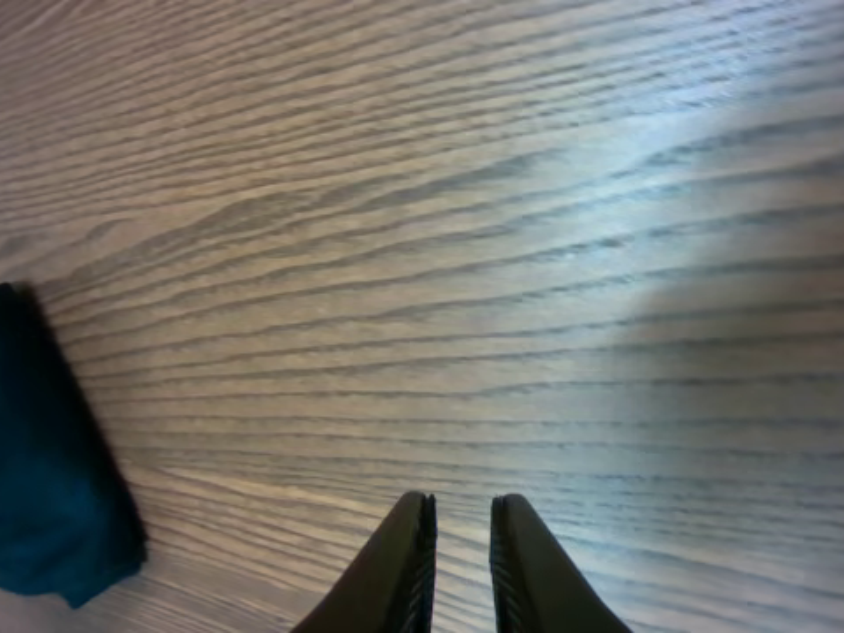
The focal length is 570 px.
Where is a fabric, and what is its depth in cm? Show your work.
Location: (21, 524)
Endpoints: (24, 296), (24, 593)
Apparent span = 593 - 296 = 297 px
Physical span: about 15.1 cm
Depth = focal length * physical span / apparent span = 570 * 15.1 / 297 = 29.0 cm
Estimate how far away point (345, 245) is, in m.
0.195
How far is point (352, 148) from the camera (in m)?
0.184
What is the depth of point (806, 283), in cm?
13.8
